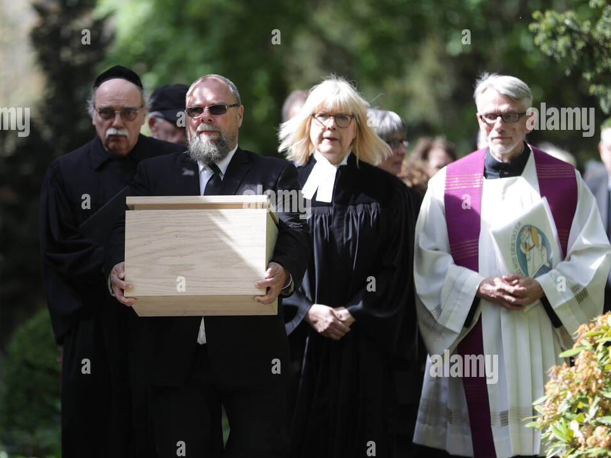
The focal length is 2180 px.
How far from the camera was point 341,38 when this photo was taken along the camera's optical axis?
42705mm

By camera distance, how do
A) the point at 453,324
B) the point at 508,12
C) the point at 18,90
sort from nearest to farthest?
1. the point at 453,324
2. the point at 508,12
3. the point at 18,90

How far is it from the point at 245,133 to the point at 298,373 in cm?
2626

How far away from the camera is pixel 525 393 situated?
1378 cm

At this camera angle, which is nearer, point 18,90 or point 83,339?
point 83,339

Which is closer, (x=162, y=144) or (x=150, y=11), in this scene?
(x=162, y=144)

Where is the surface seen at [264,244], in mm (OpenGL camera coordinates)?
(-213, -83, -11350)

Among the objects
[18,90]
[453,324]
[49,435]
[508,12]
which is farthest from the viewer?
[18,90]

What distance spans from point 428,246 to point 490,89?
1126mm

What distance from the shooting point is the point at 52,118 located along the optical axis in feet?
119

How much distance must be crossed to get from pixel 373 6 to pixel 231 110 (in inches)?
1134

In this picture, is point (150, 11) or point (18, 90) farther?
point (18, 90)

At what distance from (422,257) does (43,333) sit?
36.7ft

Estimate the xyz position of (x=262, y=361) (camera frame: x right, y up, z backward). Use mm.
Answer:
(-239, -741, -12184)

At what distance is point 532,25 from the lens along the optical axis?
16.5 metres

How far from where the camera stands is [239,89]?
131 ft

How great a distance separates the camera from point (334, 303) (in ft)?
45.6

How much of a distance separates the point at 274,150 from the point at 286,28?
96.0 inches

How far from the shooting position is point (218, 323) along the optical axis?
12283 millimetres

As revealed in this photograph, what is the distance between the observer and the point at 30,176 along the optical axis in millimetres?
36257

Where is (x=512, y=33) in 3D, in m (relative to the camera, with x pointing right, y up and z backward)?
(3.58, 3.38, -37.71)

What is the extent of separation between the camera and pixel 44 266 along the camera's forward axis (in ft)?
46.5

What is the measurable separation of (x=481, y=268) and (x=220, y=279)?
128 inches
